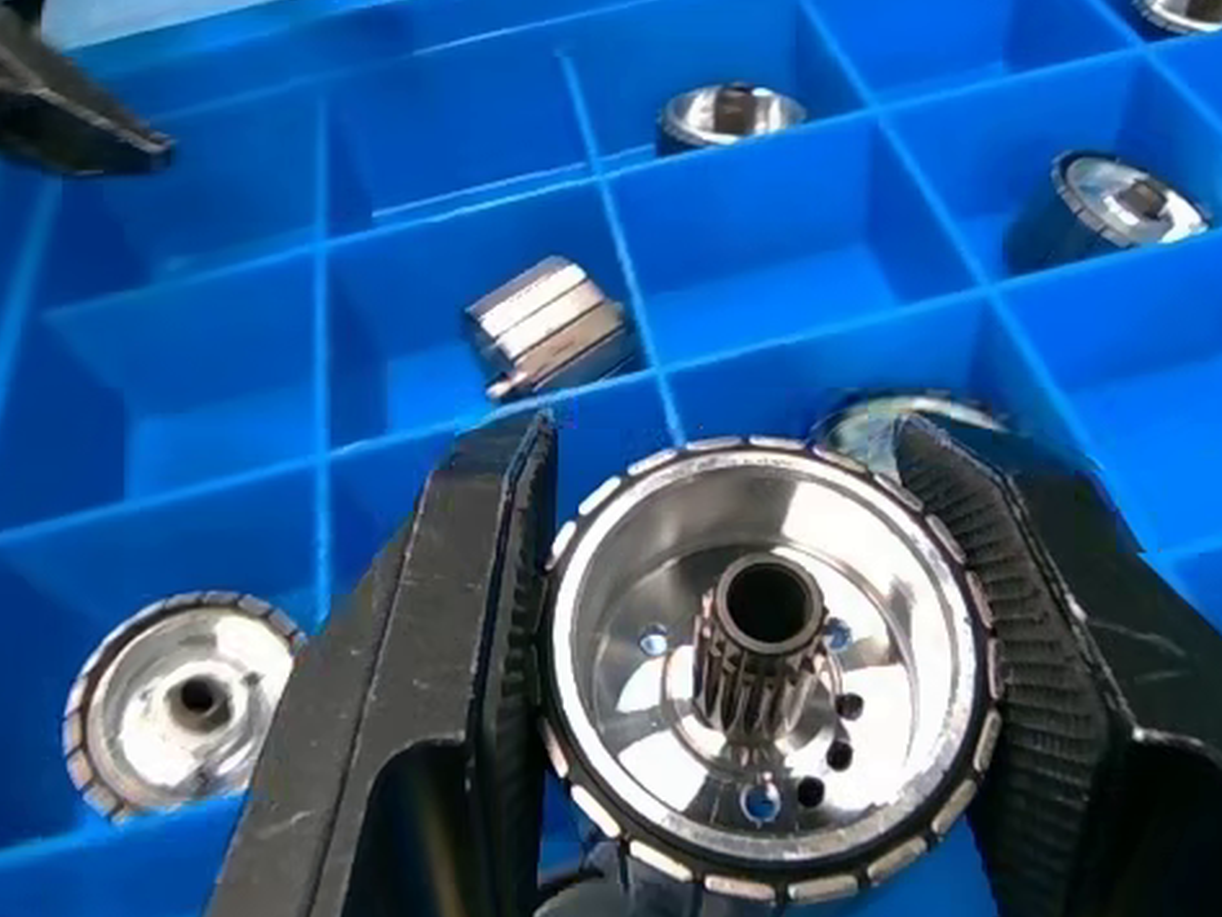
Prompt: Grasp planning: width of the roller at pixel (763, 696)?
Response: About 3.4 centimeters

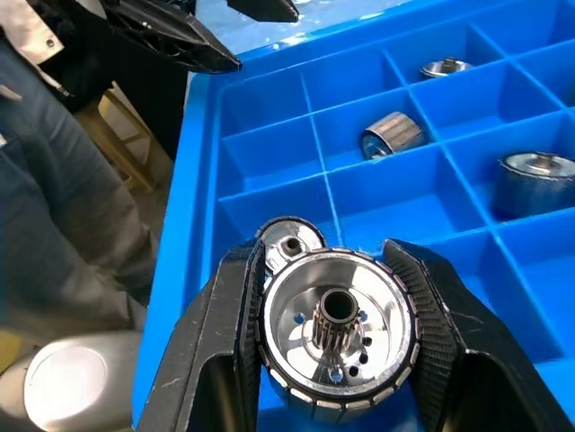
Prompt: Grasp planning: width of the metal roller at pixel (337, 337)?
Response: About 3.3 centimeters

